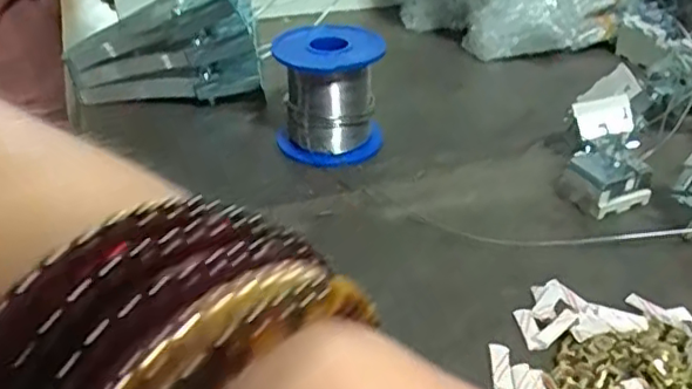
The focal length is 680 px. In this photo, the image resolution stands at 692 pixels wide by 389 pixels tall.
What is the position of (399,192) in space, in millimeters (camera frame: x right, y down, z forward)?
(30, -1, 379)

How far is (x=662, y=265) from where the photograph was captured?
1.068ft

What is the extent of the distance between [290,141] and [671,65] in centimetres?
23.9

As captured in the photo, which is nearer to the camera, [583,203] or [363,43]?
[583,203]

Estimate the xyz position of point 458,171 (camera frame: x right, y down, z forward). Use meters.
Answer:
(0.066, -0.013, 0.401)

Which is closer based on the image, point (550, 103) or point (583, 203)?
point (583, 203)

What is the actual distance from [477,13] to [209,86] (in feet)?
0.732

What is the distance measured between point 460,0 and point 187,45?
0.233m

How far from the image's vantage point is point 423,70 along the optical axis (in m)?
0.524

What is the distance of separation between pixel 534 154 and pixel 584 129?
40mm

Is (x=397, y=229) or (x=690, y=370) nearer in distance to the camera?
(x=690, y=370)

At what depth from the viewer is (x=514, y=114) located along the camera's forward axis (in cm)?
46.1

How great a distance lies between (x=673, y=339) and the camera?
0.278 meters

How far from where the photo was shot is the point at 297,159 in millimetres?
403

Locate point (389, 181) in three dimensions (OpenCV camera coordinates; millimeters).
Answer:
(25, -8, 389)

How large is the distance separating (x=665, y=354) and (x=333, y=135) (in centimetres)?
21.9

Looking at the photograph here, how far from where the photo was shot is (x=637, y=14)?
54.7 centimetres

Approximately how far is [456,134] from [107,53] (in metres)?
0.241

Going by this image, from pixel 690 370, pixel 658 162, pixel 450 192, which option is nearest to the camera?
pixel 690 370

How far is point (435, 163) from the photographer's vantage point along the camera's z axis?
0.410 meters

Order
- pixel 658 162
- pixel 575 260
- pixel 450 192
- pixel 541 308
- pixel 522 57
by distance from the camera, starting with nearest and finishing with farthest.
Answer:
pixel 541 308
pixel 575 260
pixel 450 192
pixel 658 162
pixel 522 57

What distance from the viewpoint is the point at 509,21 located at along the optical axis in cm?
51.8

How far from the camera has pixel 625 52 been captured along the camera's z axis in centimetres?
54.1
